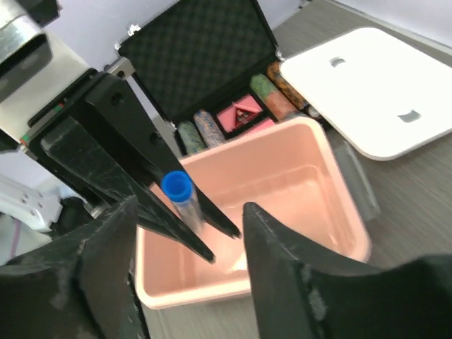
Prompt: Give the lateral move that would center the gripper on the blue cap at 175,183.
Response: 0.6cm to the left

Prompt: Distance of the blue cap at 175,183 from the lens?
Response: 13.6cm

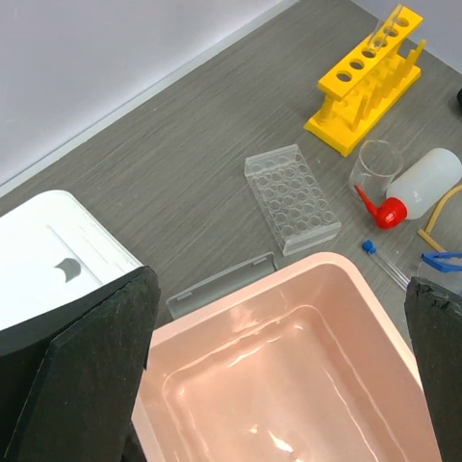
Prompt: Distance of the glossy pink tub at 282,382 from the lens?
Response: 45.4cm

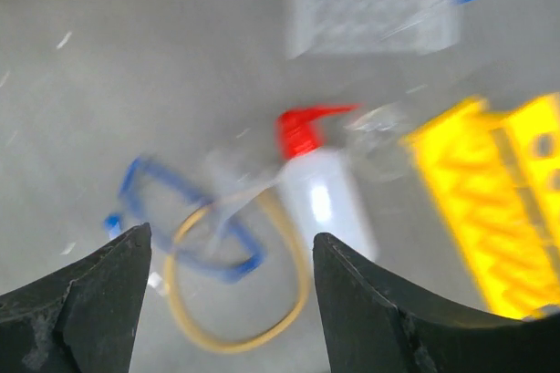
Prompt: Distance of the lid at 299,139 from the lens?
Response: 32.6cm

